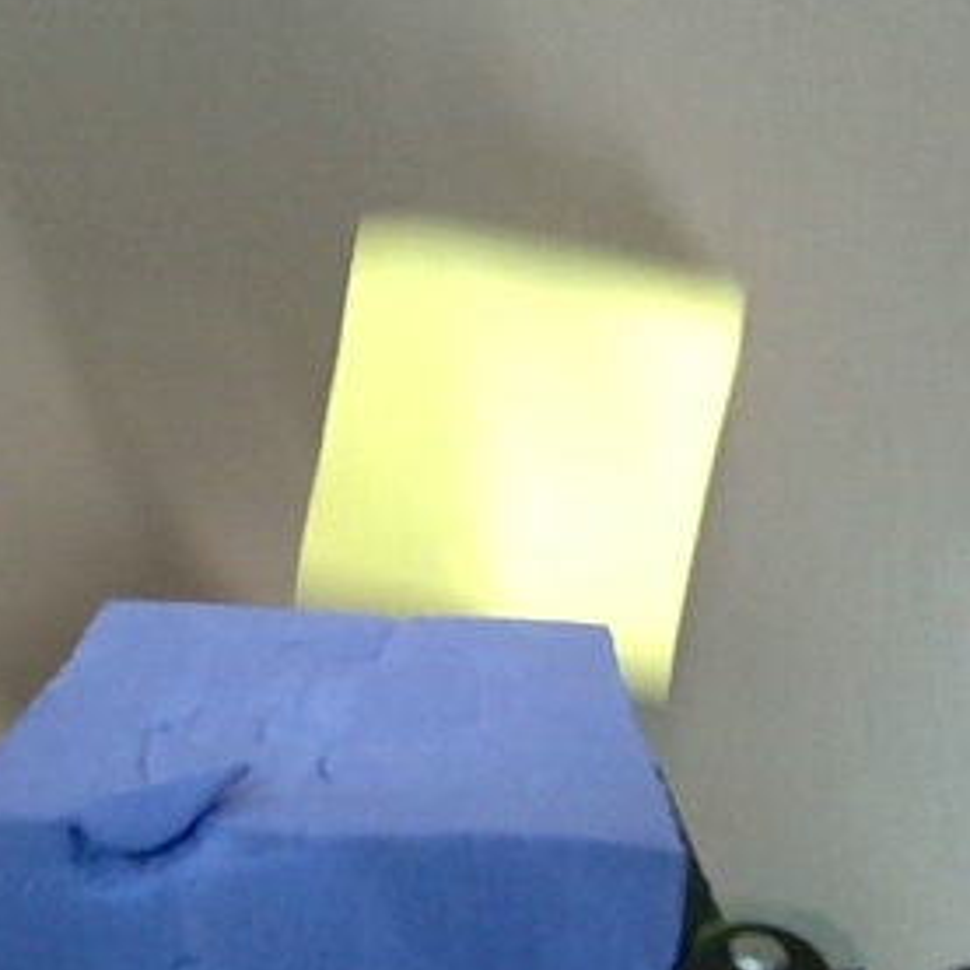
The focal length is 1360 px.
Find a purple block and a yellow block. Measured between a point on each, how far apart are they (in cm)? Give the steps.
Purple block: at (316, 894), depth ≈ 10.7 cm
Yellow block: at (527, 407), depth ≈ 22.1 cm
Difference across the image ≈ 4.2 cm
Depth difference = 22.1 − 10.7 = 11.4 cm
Distance = √(difference across the image² + depth difference²) = √(4.2² + 11.4²) = 12.1 cm
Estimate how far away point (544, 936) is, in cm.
10.7
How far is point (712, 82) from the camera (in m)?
0.268
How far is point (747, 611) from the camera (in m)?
0.279
